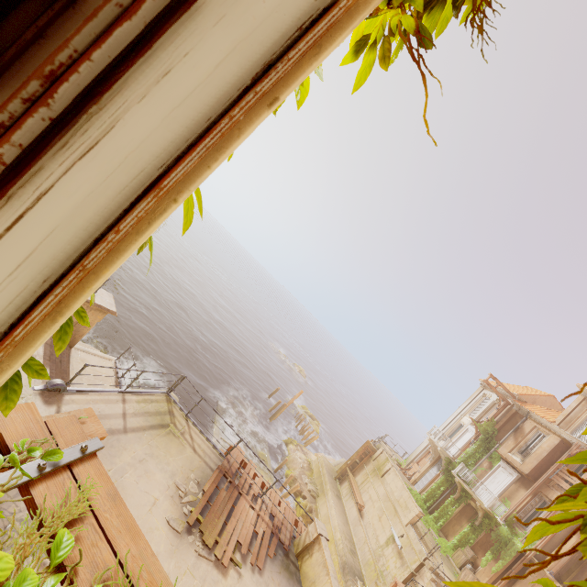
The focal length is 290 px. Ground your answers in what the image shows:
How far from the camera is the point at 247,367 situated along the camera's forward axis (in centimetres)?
4844

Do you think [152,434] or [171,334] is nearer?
[152,434]

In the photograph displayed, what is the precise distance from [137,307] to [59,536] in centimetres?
3698

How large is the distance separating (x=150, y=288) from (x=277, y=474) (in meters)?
29.9

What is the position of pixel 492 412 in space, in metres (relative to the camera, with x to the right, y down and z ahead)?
(18.44, 10.98, 27.12)

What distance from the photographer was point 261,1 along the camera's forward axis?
48cm

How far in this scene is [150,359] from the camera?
28.1m

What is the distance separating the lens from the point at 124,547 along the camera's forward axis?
5.97 ft

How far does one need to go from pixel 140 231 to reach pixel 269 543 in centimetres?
1231

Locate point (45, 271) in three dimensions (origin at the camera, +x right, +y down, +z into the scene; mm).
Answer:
(-457, -40, 541)

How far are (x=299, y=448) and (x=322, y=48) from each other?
3752cm

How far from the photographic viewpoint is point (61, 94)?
0.39 meters

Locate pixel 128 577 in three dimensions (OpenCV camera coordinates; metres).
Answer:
(-0.96, 1.66, 1.72)

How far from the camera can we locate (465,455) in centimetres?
2653

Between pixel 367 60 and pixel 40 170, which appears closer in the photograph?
pixel 40 170

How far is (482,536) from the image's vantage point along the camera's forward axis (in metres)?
21.9

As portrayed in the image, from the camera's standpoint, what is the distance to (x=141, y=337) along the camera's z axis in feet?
98.4

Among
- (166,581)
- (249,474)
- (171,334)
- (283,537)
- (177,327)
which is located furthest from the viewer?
(177,327)

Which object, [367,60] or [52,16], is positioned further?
[367,60]

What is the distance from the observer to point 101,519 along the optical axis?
6.03 ft

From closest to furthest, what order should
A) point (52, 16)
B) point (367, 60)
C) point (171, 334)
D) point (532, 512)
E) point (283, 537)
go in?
point (52, 16)
point (367, 60)
point (283, 537)
point (532, 512)
point (171, 334)

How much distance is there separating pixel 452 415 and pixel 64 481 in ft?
125

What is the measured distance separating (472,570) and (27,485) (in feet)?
97.0
